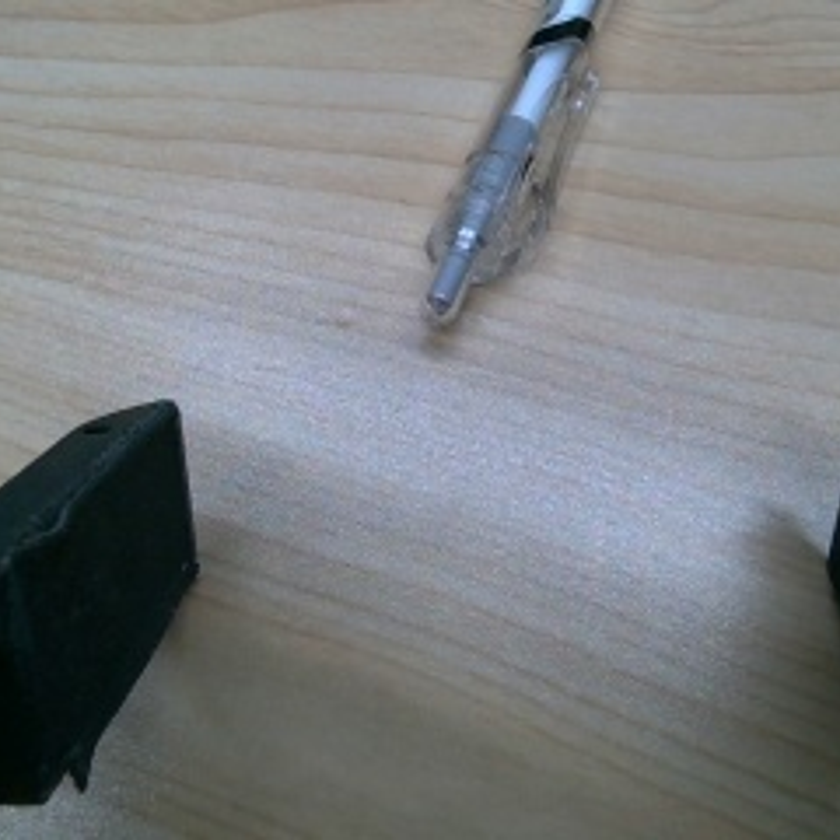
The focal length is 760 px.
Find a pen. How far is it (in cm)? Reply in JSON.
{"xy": [488, 236], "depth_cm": 11.2}
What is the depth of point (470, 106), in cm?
13.6
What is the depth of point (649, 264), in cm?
12.1
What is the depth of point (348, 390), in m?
0.111
